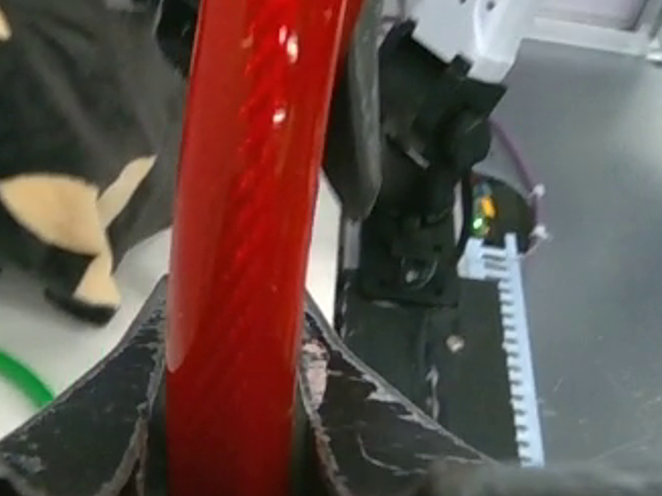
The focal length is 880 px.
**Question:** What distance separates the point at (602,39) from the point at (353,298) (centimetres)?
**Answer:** 44.1 centimetres

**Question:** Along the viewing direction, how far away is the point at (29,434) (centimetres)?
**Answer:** 8.4 centimetres

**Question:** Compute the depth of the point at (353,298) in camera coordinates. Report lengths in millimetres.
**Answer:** 614 millimetres

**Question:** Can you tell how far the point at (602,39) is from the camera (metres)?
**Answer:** 0.882 metres

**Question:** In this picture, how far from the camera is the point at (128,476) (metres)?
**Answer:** 0.071 metres

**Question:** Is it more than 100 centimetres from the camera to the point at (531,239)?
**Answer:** no

